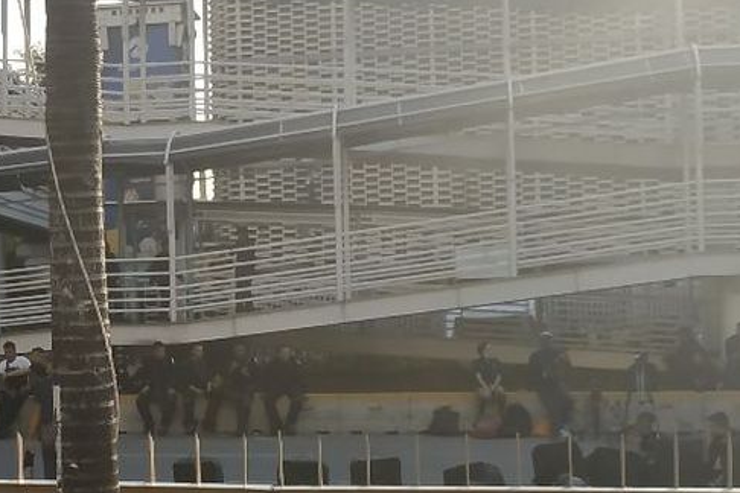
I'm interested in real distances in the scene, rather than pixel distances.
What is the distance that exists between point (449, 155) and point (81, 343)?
18.0 meters

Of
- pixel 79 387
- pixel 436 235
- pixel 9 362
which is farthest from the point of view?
pixel 436 235

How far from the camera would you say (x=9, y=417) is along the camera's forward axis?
15.3 m

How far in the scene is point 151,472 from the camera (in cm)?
466

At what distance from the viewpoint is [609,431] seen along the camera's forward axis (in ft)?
55.5

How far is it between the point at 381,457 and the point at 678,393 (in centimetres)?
1173

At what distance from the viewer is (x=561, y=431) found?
52.6ft

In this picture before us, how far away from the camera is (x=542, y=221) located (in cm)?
2004

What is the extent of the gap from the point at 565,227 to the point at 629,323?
4.86m

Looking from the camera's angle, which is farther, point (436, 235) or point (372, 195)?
point (372, 195)

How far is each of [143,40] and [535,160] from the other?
24.1 ft

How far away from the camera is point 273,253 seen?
21.3 meters

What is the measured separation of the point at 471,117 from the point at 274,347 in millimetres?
5075

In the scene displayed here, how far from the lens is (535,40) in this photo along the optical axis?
25.6 m

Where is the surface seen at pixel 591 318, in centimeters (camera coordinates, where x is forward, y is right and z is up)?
(2418, 418, -139)

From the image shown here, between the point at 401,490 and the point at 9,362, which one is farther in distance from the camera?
the point at 9,362

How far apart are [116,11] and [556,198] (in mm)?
9022

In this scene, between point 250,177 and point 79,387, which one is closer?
point 79,387

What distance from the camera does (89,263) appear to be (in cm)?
379

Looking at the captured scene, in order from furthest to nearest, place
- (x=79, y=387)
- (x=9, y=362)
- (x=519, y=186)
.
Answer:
(x=519, y=186), (x=9, y=362), (x=79, y=387)

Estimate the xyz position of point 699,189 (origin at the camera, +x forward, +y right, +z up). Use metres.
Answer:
(18.98, 4.83, 0.83)

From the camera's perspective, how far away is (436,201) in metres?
25.2

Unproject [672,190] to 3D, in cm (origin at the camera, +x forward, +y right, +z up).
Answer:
(1999, 467, 85)
